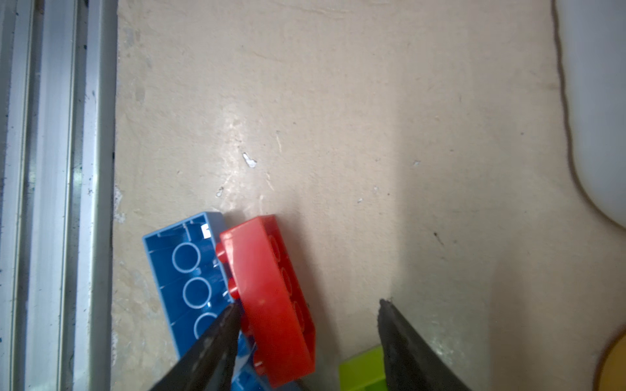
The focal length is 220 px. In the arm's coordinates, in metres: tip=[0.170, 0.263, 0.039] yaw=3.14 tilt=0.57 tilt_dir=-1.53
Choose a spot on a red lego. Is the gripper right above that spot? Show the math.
Red lego: at (264, 284)
Spot straight below the gripper: (308, 296)
Error right in the picture ≈ -0.019 m
Error up in the picture ≈ 0.013 m
Picture right, in the arm's axes = (cos(yaw), sin(yaw)) = (cos(3.14), sin(3.14)) = (-1.000, 0.002)
Picture up, in the arm's axes = (-sin(yaw), cos(yaw)) = (-0.002, -1.000)
Move = error right × picture right + error up × picture up = -0.019 × (-1.000, 0.002) + 0.013 × (-0.002, -1.000) = (0.019, -0.013) m
Target = tip + move = (0.170, 0.263) + (0.019, -0.013) = (0.189, 0.250) m
Length of the move = √(0.019² + (-0.013)²) = 0.023 m
Lined up (within 0.02 m)? 0.023 ≥ 0.02, so no
